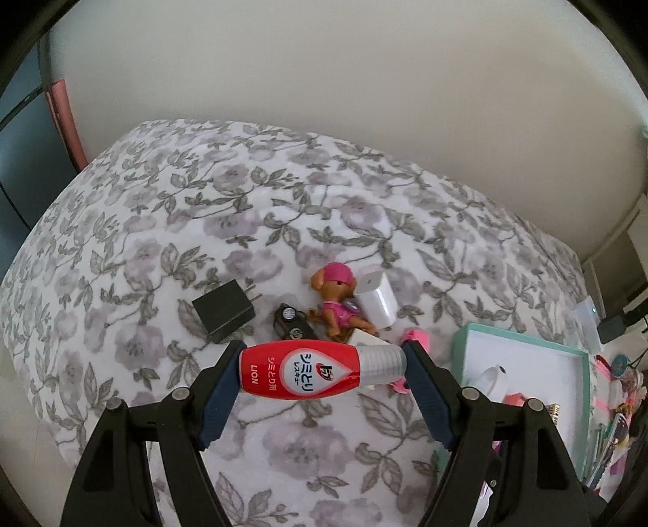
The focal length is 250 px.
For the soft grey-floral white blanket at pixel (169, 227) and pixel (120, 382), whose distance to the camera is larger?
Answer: the soft grey-floral white blanket at pixel (169, 227)
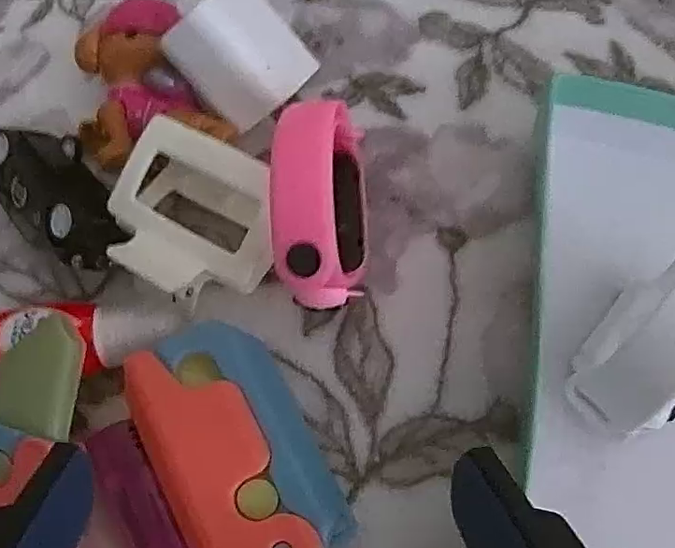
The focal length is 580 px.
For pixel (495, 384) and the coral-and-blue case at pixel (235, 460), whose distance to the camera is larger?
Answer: pixel (495, 384)
